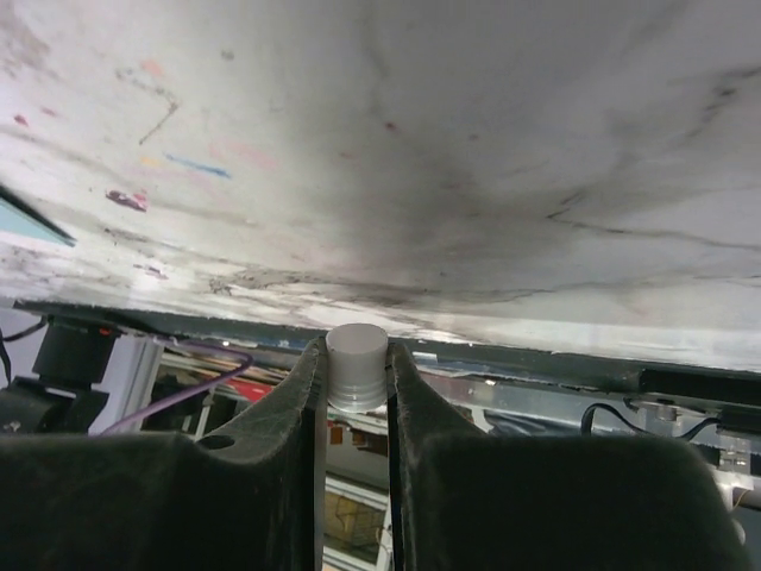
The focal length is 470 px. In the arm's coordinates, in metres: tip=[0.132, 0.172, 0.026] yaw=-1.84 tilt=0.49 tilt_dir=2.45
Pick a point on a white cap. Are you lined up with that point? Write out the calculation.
White cap: at (358, 345)
Spot straight below the gripper: (376, 300)
Offset right in the picture: about -0.001 m
Offset up in the picture: about 0.013 m, after correcting for the viewing angle (in raw pixels, the point is below the landing spot)
Picture right, in the arm's axes = (cos(yaw), sin(yaw)) = (cos(-1.84), sin(-1.84)) = (-0.266, -0.964)
Picture up, in the arm's axes = (-sin(yaw), cos(yaw)) = (0.964, -0.266)
Move = offset right * picture right + offset up * picture up = -0.001 * (-0.266, -0.964) + 0.013 * (0.964, -0.266) = (0.013, -0.002) m
New position = tip + move = (0.132, 0.172) + (0.013, -0.002) = (0.145, 0.170) m
Distance to move = sqrt(0.013^2 + (-0.002)^2) = 0.013 m
Lined up (within 0.02 m)? 0.013 < 0.02, so yes
